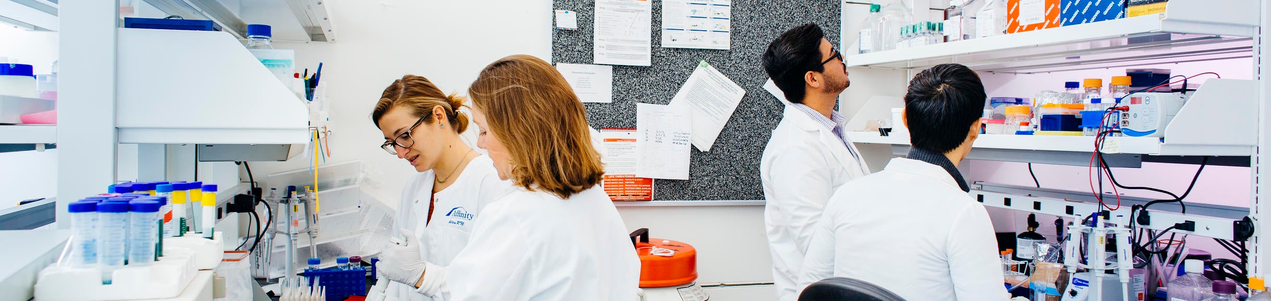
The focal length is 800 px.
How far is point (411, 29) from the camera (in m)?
2.880
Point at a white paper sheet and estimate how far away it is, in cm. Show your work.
Pixel: (708, 103)
Endpoints: (706, 150), (709, 65)
Apparent size = sqrt((709 - 706)^2 + (150 - 65)^2) = 85 px
Physical size: about 33.0 cm
Depth = focal length * physical size / apparent size = 800 * 33.0 / 85 = 310.6 cm
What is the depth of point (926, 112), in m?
1.787
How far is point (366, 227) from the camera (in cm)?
277.8
